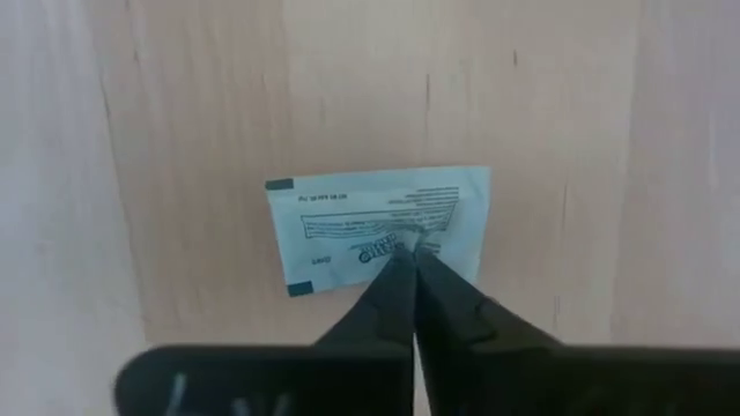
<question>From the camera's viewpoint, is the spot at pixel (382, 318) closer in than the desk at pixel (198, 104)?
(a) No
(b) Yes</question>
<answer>b</answer>
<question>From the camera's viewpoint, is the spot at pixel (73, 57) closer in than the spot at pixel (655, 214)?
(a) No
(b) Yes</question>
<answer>b</answer>
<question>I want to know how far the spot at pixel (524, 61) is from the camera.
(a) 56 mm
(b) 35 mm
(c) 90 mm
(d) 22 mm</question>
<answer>c</answer>
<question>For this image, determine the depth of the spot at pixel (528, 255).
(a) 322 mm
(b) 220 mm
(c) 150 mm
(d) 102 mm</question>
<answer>d</answer>
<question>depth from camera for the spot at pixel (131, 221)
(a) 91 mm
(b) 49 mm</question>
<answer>a</answer>
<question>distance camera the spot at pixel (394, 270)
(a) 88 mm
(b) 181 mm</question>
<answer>a</answer>
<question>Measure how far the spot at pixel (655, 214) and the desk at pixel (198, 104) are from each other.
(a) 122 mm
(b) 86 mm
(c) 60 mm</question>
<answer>a</answer>
